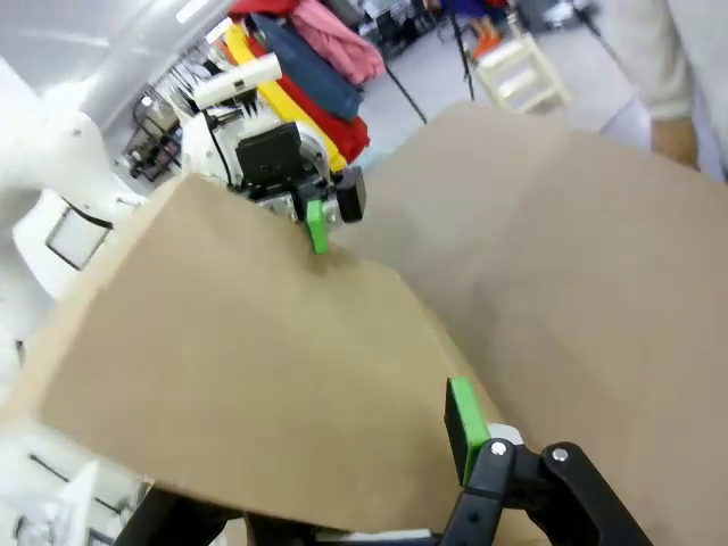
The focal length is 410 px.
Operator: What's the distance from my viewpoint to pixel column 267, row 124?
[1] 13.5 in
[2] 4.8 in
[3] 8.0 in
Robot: 1
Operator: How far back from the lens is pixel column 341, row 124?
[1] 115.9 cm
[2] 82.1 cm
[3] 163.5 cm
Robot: 3
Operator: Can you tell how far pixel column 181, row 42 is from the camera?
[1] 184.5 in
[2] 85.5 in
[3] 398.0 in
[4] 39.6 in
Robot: 1
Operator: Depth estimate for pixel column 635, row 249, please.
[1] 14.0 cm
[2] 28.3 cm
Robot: 2
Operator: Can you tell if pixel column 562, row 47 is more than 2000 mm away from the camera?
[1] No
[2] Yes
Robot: 2
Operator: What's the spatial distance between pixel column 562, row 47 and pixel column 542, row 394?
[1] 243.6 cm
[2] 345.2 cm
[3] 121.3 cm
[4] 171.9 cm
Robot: 2
